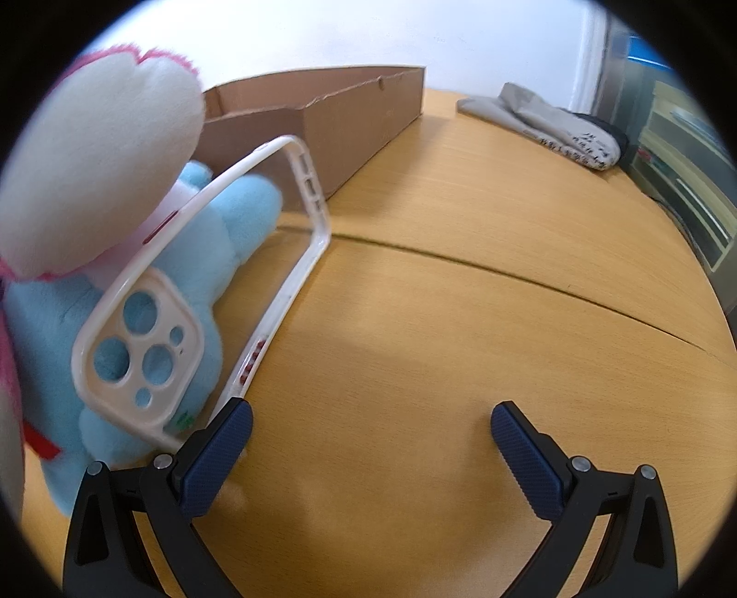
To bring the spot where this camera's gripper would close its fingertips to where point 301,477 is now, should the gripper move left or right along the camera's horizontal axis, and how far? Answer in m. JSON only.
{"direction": "left", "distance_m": 0.029}

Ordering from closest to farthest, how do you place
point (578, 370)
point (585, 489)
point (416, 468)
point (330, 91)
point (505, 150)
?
1. point (585, 489)
2. point (416, 468)
3. point (578, 370)
4. point (505, 150)
5. point (330, 91)

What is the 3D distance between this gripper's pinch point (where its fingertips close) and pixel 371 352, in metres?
0.020

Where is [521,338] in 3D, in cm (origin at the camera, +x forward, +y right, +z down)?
(13.4, 8.0, 1.1)

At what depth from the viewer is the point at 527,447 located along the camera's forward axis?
0.075 metres

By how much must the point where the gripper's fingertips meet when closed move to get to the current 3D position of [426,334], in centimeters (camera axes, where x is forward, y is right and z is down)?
(0.7, 2.6, -2.8)

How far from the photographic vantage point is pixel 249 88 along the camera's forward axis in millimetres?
386

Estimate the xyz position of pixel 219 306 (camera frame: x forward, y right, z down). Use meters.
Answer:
(0.146, -0.087, -0.006)

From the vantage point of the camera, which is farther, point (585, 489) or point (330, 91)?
point (330, 91)

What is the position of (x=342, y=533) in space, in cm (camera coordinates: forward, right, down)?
(8.5, -1.1, 8.2)

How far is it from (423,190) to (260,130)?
0.448 ft

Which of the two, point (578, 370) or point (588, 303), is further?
point (588, 303)

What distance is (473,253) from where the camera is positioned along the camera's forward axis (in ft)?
0.562

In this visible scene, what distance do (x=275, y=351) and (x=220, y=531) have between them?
0.091 m

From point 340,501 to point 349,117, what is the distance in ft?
0.797

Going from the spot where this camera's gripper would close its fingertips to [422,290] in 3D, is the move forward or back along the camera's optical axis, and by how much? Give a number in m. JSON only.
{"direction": "forward", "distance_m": 0.024}

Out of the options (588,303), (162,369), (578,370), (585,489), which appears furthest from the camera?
(588,303)

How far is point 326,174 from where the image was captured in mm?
186

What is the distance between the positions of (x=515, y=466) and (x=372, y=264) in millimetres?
128

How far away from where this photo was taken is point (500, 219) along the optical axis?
0.644 feet

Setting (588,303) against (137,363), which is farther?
(588,303)

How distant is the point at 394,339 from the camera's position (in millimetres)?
135

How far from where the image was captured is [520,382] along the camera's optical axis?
12.1cm

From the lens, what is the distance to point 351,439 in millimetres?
107

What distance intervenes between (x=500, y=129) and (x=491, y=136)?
77mm

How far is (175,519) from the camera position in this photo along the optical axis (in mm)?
40

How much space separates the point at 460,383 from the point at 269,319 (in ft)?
0.323
